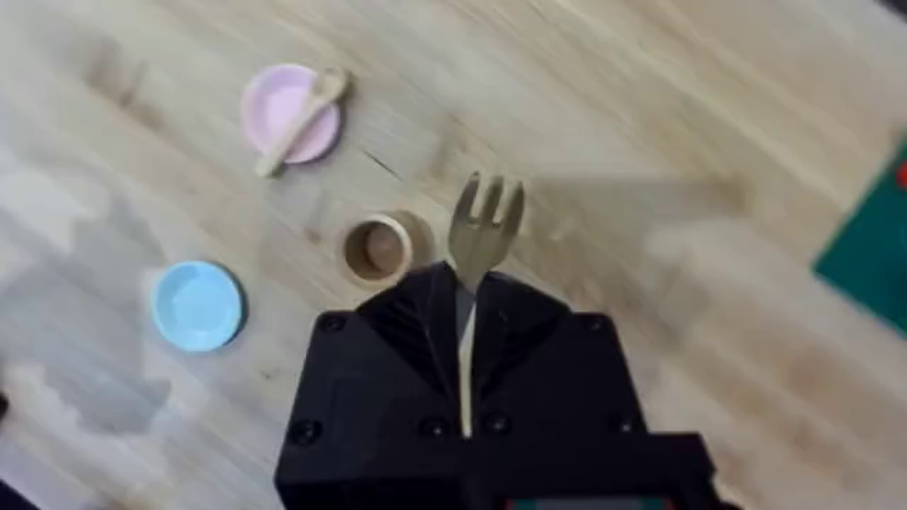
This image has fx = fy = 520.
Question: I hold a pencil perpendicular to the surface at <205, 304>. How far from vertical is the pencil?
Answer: 1°

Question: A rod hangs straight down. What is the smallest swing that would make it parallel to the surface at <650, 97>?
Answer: 90°

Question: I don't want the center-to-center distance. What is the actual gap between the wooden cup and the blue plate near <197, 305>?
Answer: 11.1 cm

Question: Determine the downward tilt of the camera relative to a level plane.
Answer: 82°

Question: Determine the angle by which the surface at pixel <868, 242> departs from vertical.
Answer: 89°

